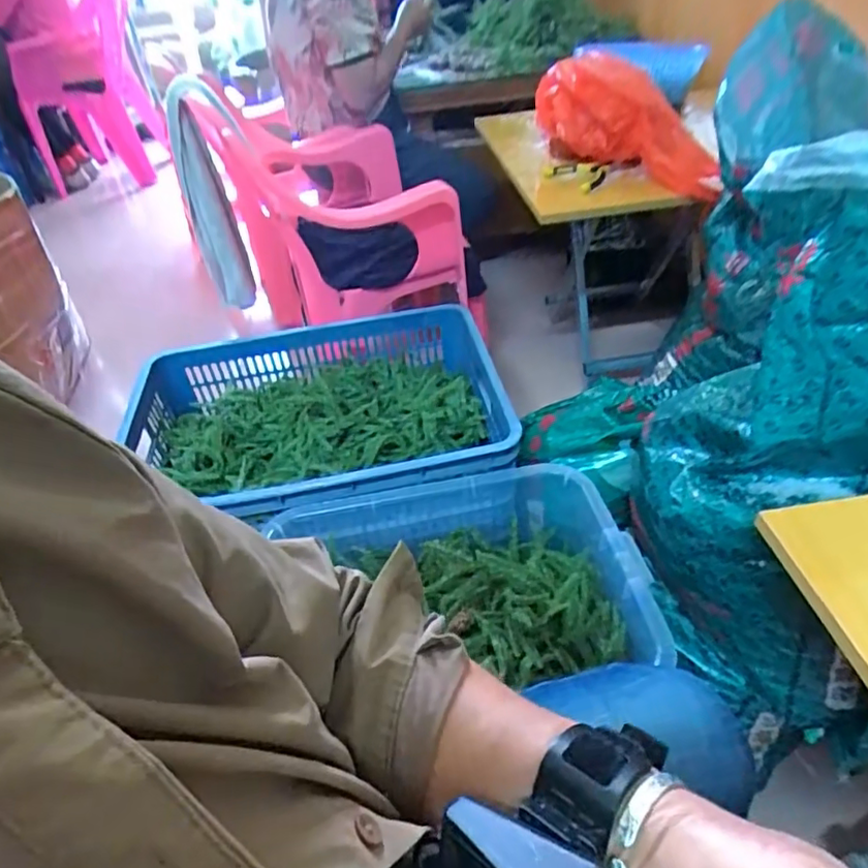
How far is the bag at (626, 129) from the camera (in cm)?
94.8
